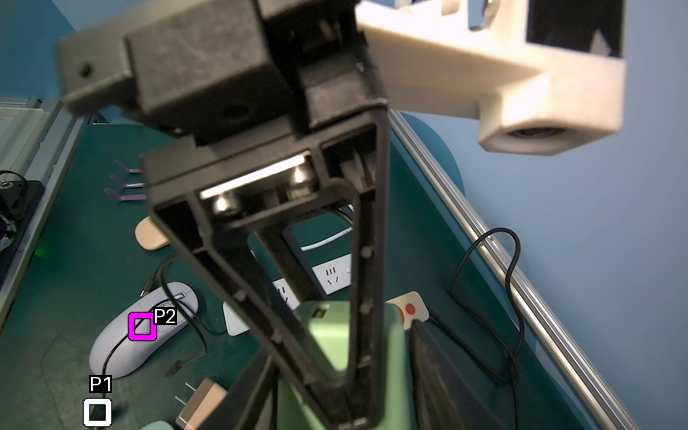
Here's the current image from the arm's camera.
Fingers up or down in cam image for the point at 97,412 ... down
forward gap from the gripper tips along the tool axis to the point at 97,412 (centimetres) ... 6.8
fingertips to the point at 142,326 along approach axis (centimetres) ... 13.0
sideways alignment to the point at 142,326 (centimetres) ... left: 24.6
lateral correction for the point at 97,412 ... left
